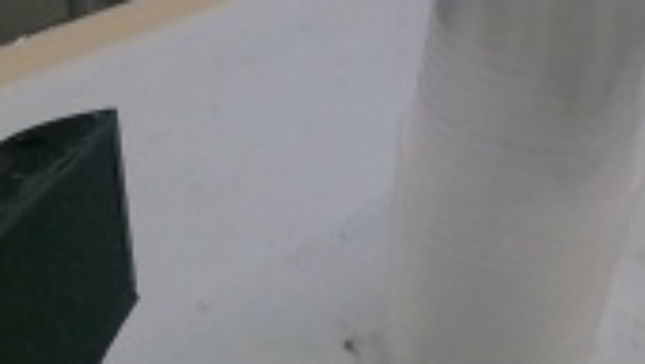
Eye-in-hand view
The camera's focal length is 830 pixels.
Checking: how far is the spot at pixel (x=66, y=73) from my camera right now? Approximately 44.0 centimetres.
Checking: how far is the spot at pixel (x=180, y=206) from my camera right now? Approximately 35.5 centimetres.
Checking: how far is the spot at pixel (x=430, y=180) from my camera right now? Approximately 22.6 centimetres.
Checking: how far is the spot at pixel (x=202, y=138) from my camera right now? Approximately 39.5 centimetres.
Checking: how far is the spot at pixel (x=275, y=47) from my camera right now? Approximately 46.2 centimetres.
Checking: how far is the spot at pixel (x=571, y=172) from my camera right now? Approximately 20.6 centimetres.
